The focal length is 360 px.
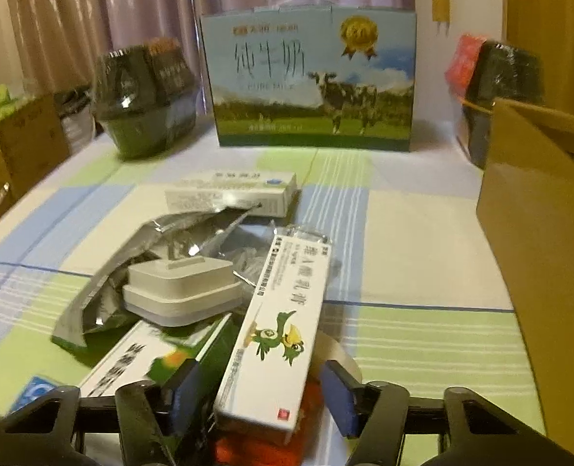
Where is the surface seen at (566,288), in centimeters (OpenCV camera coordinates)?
(16.4, 2.5, 16.6)

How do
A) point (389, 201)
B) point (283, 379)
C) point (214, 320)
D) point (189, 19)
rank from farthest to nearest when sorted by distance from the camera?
1. point (189, 19)
2. point (389, 201)
3. point (214, 320)
4. point (283, 379)

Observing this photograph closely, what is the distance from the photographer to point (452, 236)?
32.1 cm

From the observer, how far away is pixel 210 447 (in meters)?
0.15

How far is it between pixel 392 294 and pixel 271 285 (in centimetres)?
10.9

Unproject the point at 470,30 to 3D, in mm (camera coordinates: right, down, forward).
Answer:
(398, -447, 629)

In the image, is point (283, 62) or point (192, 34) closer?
point (283, 62)

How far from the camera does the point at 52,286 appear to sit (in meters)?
0.29

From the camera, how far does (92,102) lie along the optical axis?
0.45 metres

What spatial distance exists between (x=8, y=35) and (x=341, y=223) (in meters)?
2.01

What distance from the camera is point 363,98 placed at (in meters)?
0.44

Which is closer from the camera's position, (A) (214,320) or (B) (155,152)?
(A) (214,320)

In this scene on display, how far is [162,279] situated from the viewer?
0.20 meters

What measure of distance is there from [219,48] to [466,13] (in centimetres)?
58.6

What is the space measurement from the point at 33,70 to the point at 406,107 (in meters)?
1.82

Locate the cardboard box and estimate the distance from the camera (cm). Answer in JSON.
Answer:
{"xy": [563, 255], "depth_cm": 17.2}

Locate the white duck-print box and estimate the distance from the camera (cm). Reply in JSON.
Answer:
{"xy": [280, 333], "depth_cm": 17.9}

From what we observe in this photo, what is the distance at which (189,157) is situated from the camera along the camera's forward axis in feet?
1.64

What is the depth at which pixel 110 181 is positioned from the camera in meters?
0.46
